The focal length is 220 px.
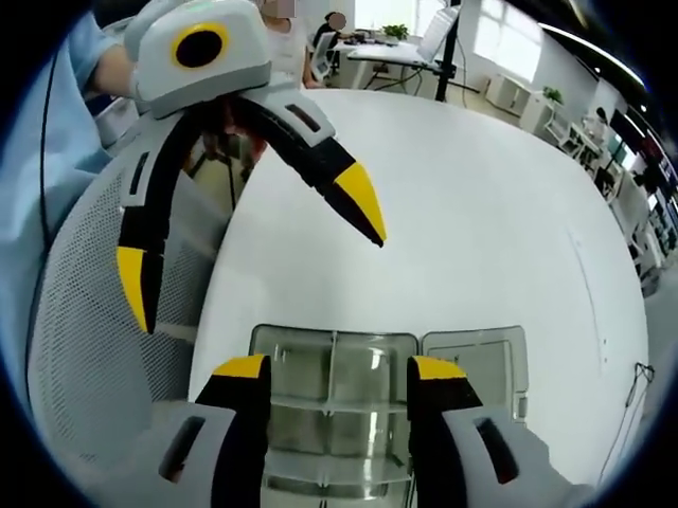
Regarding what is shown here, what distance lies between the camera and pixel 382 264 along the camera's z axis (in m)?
0.225

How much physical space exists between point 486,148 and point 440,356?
0.451 m

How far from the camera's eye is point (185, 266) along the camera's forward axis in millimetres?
204

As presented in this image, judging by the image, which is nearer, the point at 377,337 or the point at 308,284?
the point at 377,337

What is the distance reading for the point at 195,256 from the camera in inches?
8.45

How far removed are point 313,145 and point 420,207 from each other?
19.0 cm

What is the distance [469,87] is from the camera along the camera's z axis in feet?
9.284

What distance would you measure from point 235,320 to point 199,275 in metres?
0.076

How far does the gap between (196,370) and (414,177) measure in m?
0.359

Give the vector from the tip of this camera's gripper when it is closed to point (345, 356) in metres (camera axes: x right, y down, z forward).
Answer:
(0.002, 0.021, 0.054)

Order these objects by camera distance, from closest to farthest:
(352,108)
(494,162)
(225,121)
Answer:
1. (225,121)
2. (494,162)
3. (352,108)

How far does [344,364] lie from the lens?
17.6cm

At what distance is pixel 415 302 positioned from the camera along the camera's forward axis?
0.670 ft

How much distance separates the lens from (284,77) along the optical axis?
0.370 feet

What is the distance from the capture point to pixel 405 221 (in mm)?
254

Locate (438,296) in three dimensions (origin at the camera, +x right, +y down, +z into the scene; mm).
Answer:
(98, 37, 207)

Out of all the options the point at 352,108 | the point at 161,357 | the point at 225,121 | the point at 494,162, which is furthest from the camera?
the point at 352,108

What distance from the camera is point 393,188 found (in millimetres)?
282

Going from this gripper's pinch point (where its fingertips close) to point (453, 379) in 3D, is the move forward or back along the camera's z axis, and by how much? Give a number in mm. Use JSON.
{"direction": "back", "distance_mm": 50}

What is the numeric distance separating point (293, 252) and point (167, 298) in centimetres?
15.0

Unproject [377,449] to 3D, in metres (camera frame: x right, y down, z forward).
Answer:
(0.032, 0.159, 0.136)

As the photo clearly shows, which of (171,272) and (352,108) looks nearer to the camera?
(171,272)

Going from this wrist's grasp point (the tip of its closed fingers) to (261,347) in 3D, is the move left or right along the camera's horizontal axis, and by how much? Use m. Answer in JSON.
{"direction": "left", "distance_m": 0.060}

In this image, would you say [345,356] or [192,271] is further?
[192,271]

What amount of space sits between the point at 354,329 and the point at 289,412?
0.094 meters

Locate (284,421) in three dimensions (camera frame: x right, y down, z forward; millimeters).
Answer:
(-46, 136, 148)

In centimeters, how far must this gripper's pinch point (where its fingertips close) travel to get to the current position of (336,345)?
6.0
